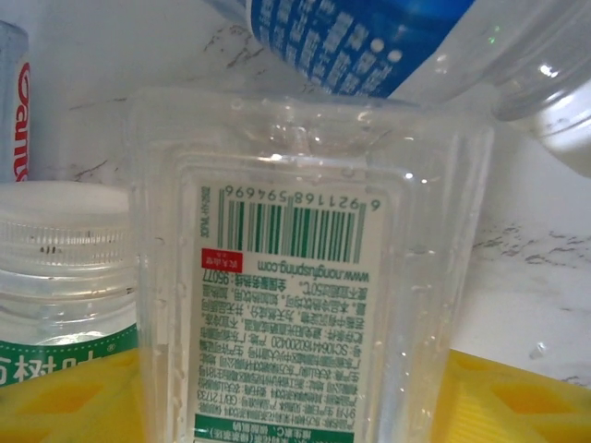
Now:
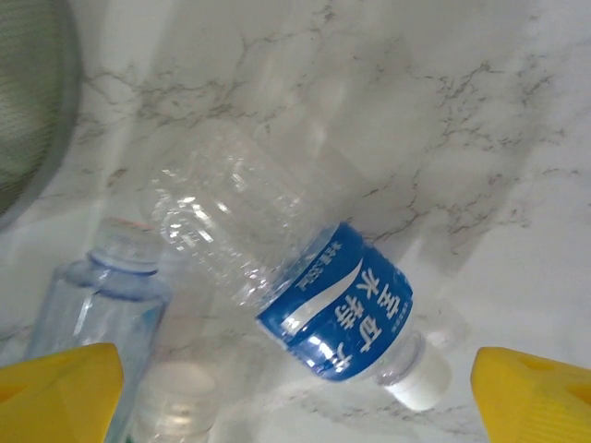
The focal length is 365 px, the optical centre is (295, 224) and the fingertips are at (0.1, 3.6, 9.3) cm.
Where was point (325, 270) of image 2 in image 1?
out of view
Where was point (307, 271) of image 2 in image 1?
out of view
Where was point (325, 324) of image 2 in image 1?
out of view
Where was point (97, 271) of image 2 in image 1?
out of view
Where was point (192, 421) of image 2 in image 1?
[66, 272]
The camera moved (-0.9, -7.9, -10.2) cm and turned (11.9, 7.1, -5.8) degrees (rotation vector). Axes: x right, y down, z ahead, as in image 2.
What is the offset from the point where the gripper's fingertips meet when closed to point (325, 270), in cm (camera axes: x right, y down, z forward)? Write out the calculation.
Match in image 1: out of view, so can't triangulate
Estimated depth ≈ 14.6 cm
Right of the camera = (x - centre x) * depth / focal length = (325 - 295) * 14.6 / 365 = 1.2 cm
Down from the camera = (y - centre y) * depth / focal length = (270 - 224) * 14.6 / 365 = 1.8 cm
Offset = (right, down, depth) - fingertips = (1.2, 1.8, 14.6) - (0.1, 3.6, 9.3) = (1.1, -1.8, 5.3) cm
Between the fingers? no
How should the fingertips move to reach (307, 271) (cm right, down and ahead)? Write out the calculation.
Match in image 1: out of view, so can't triangulate
Estimated depth ≈ 14.6 cm
Right of the camera = (x - centre x) * depth / focal length = (307 - 295) * 14.6 / 365 = 0.5 cm
Down from the camera = (y - centre y) * depth / focal length = (271 - 224) * 14.6 / 365 = 1.9 cm
Offset = (right, down, depth) - fingertips = (0.5, 1.9, 14.6) - (0.1, 3.6, 9.3) = (0.4, -1.7, 5.3) cm
Between the fingers? no
